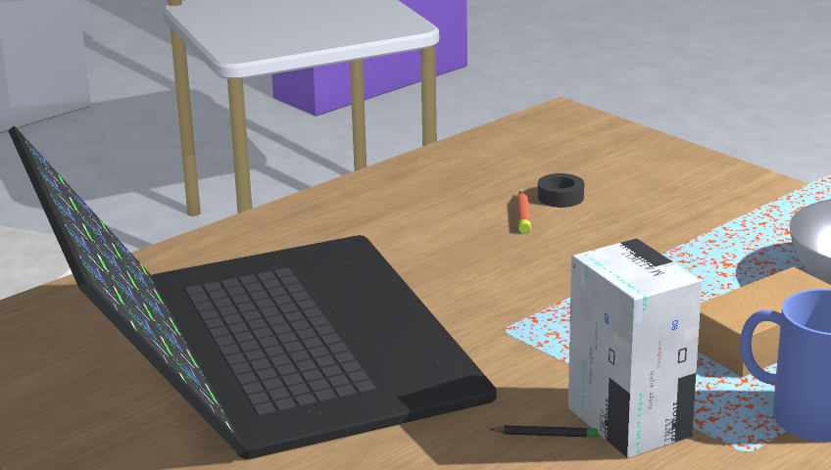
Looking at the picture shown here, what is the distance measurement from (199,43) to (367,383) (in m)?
1.628

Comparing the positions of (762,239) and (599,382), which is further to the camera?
(762,239)

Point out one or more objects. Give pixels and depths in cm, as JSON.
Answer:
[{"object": "marker", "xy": [522, 212], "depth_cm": 177.9}, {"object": "box", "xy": [633, 346], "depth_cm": 131.7}]

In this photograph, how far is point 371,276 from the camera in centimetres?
165.3

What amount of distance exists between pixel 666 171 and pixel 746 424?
1.816 ft

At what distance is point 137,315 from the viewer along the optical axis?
4.467ft

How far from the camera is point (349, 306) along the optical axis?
1.595 metres

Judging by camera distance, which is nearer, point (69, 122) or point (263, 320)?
point (263, 320)

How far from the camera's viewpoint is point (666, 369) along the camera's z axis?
4.414 ft

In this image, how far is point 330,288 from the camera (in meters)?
1.631

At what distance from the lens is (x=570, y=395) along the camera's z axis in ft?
4.684

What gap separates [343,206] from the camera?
1839 millimetres

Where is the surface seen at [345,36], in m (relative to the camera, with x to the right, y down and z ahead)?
(-0.130, -0.369, 2.984)

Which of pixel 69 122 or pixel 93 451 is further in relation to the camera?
pixel 69 122

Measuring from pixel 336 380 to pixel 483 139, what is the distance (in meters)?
0.619

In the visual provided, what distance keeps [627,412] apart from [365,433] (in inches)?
9.15

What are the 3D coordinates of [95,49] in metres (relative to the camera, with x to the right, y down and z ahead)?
(-0.868, -0.504, 4.353)

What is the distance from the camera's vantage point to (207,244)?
69.17 inches
